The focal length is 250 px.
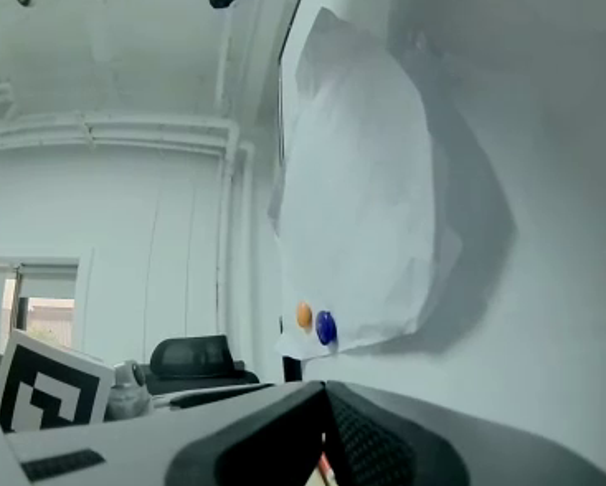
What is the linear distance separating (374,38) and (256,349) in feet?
6.222

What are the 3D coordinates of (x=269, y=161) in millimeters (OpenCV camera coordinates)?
(-341, -835, 2500)

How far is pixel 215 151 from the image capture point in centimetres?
221.8

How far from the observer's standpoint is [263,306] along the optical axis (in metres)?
1.878

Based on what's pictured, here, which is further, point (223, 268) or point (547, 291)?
point (223, 268)

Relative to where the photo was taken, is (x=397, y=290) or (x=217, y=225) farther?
(x=217, y=225)

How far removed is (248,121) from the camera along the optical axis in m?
2.614

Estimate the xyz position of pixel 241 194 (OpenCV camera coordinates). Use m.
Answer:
(-0.553, -0.442, 2.231)

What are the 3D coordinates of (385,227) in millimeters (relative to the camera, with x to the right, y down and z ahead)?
(40, -8, 116)

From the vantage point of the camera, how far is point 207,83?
7.653ft

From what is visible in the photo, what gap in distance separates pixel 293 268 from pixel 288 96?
0.309 metres

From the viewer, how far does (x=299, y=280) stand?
0.279 meters

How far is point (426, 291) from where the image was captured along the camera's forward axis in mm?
85

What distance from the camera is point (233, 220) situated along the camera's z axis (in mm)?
2119

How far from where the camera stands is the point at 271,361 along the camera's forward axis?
1.722 metres

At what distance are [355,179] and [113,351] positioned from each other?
208.5 cm

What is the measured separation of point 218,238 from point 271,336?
0.887 meters

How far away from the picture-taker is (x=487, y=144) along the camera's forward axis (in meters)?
0.078

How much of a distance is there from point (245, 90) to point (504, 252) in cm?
273.0

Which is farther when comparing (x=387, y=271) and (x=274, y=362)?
(x=274, y=362)

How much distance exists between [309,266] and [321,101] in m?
0.147

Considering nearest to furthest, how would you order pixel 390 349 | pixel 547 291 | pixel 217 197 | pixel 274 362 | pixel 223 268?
pixel 547 291 < pixel 390 349 < pixel 274 362 < pixel 223 268 < pixel 217 197

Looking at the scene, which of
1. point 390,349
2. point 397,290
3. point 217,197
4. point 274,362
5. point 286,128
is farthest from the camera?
point 217,197
